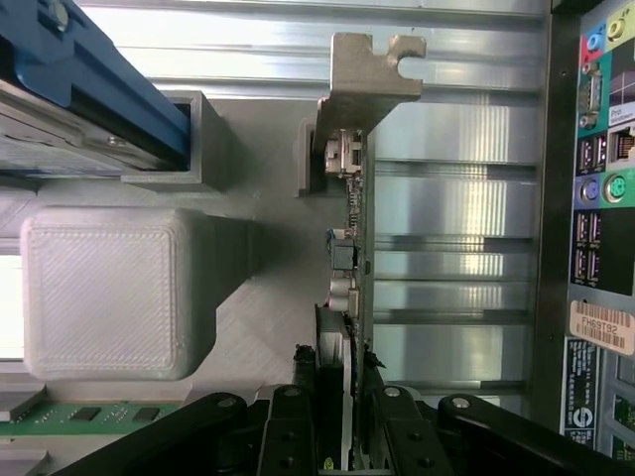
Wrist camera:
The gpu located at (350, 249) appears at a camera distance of 13 centimeters.
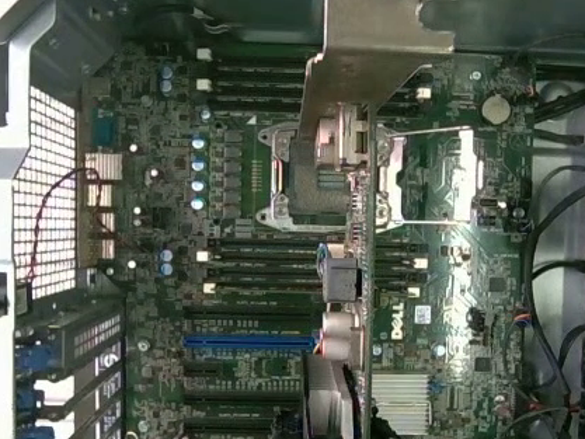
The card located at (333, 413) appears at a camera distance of 13 centimeters.
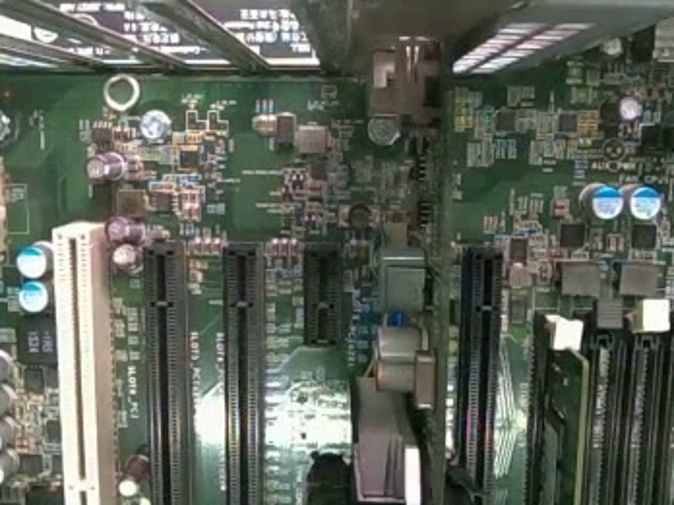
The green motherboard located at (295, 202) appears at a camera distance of 20 centimeters.
